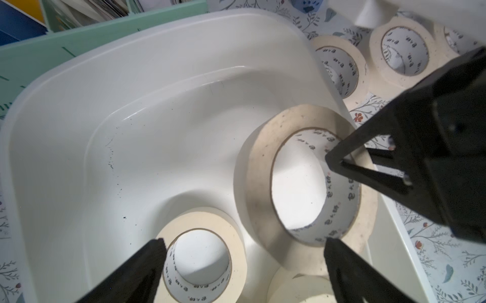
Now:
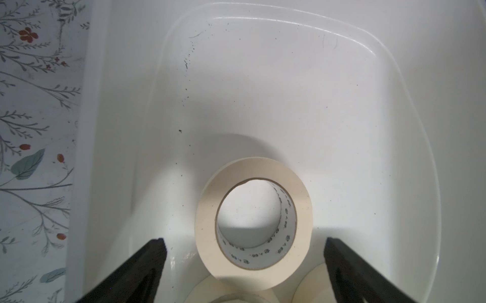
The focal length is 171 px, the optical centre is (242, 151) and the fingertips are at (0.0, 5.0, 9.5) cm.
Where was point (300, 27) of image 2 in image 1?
[189, 91]
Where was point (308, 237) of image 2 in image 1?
[243, 258]
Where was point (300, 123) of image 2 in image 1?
[217, 161]
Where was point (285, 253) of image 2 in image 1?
[229, 279]
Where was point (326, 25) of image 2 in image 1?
[206, 79]
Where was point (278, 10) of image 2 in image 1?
[164, 90]
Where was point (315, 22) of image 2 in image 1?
[196, 82]
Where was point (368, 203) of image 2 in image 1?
[300, 197]
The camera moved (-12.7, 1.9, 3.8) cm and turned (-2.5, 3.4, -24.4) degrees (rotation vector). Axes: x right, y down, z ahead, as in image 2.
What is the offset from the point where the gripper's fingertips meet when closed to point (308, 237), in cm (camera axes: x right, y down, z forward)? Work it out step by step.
Same point in image 1: (243, 258)
Lens distortion: small
Without the rotation = (243, 258) rotated by (2.5, -3.4, 24.4) degrees = (191, 238)
Parallax in x = 191 − 308 = -117 px
Pixels from centre = 191 − 242 = -51 px
Depth = (focal length × move right − pixels from centre × move ahead) / parallax = (171 × (-12.7) − (-51) × 3.8) / (-117) = (-2171.7 − (-193.8)) / (-117) = -1977.9 / (-117) = 16.9 cm
Right of the camera ≈ 6.5 cm
Down from the camera ≈ 8.1 cm
From the fingertips = (right, down, depth) − fingertips = (6.5, 8.1, 16.9) − (0.0, 5.0, 9.5) = (6.5, 3.1, 7.4) cm
Is that point where the fingertips would close? no
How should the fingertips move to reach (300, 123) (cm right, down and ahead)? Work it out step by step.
Same point in image 1: (217, 161)
Lens distortion: small
Without the rotation = (217, 161) rotated by (2.5, -3.4, 24.4) degrees = (206, 140)
Parallax in x = 206 − 300 = -94 px
Pixels from centre = 206 − 242 = -36 px
Depth = (focal length × move right − pixels from centre × move ahead) / parallax = (171 × (-12.7) − (-36) × 3.8) / (-94) = (-2171.7 − (-136.8)) / (-94) = -2034.9 / (-94) = 21.6 cm
Right of the camera ≈ 7.4 cm
Down from the camera ≈ -3.3 cm
From the fingertips = (right, down, depth) − fingertips = (7.4, -3.3, 21.6) − (0.0, 5.0, 9.5) = (7.4, -8.3, 12.1) cm
Is that point where the fingertips would close? no
